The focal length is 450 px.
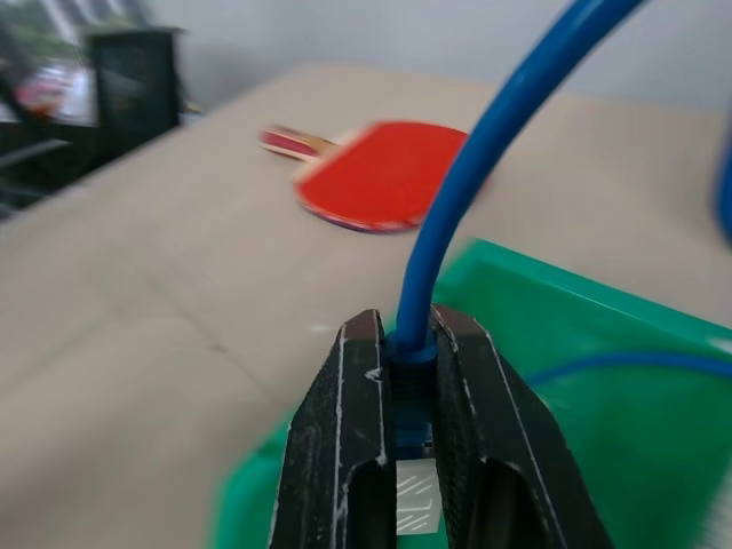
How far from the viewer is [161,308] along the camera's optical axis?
0.335 metres

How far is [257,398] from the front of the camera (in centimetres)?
25.3

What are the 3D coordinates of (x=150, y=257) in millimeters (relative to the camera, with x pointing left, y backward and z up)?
(181, -390, 16)

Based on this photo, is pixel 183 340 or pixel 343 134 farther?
pixel 343 134

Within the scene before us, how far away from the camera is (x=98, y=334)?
0.330 metres

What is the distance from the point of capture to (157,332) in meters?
0.316

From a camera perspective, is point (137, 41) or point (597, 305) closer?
point (597, 305)

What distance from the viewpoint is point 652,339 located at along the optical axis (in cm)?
15.6

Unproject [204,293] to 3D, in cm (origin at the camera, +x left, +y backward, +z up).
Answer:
(11.6, -33.6, -1.3)

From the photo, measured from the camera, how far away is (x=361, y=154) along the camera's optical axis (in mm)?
416

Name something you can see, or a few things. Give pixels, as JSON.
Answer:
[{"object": "blue cable", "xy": [456, 207]}]

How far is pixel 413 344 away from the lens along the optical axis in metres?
0.080

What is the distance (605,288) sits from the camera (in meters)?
0.171

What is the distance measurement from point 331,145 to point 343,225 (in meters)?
0.122

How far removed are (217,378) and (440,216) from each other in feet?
0.775

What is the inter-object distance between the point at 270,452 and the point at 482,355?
0.101 meters

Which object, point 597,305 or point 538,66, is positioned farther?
point 597,305

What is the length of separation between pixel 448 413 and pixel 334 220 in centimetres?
29.6
